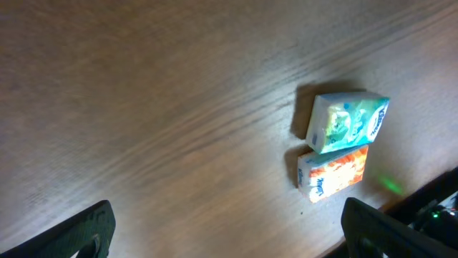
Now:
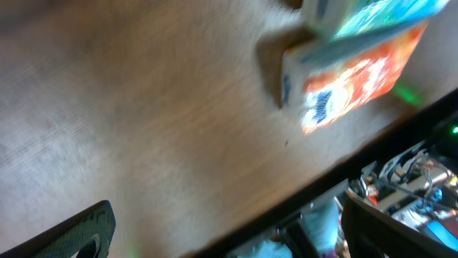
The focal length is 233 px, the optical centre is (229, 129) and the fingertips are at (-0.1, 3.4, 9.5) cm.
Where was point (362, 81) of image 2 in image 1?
[341, 173]
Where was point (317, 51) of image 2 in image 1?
[314, 158]
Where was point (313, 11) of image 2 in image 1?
[310, 140]
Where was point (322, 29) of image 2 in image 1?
[315, 148]
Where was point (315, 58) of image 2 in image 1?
[313, 161]
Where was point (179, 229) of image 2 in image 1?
out of view
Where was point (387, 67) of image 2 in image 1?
[353, 166]
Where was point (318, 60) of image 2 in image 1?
[315, 162]
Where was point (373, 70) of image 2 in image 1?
[345, 168]
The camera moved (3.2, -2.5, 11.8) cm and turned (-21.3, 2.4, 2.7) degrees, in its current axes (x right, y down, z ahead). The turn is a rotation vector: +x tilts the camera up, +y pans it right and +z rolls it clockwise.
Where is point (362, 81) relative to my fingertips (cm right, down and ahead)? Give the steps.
Match in image 1: (341, 173)
Lens distortion: small
Without the rotation = (341, 173) rotated by (21.3, -2.4, -2.7) degrees = (329, 80)
Shift in x = 329 - 362 = -33 px
Pixels from centre = 329 - 229 = 100 px
Depth = (focal length * move right - pixels from centre * move ahead) / shift = (233 * 3.2 - 100 * 11.8) / (-33) = (745.6 - 1180) / (-33) = -434.4 / (-33) = 13.2 cm
Right of the camera = (x - centre x) * depth / focal length = (362 - 229) * 13.2 / 233 = 7.5 cm
Down from the camera = (y - centre y) * depth / focal length = (81 - 129) * 13.2 / 233 = -2.7 cm
From the fingertips = (right, down, depth) - fingertips = (7.5, -2.7, 13.2) - (-0.1, 3.4, 9.5) = (7.6, -6.1, 3.7) cm
Would closing now pinch that exact spot? no
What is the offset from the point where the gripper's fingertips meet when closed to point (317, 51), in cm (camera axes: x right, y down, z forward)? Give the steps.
Match in image 1: (314, 158)
Lens distortion: small, but the point shifts too little to triangulate reliably
Depth by eye ~ 11.9 cm
Right of the camera = (x - centre x) * depth / focal length = (317 - 229) * 11.9 / 233 = 4.5 cm
Down from the camera = (y - centre y) * depth / focal length = (51 - 129) * 11.9 / 233 = -4.0 cm
From the fingertips = (right, down, depth) - fingertips = (4.5, -4.0, 11.9) - (-0.1, 3.4, 9.5) = (4.6, -7.4, 2.4) cm
Would closing now pinch that exact spot? no
